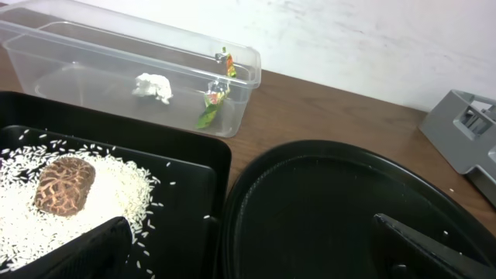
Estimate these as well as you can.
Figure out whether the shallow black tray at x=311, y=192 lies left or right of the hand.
Looks like right.
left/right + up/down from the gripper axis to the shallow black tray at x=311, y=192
You'd move 8.1cm right and 13.5cm down.
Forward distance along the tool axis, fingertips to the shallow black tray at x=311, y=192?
19.5cm ahead.
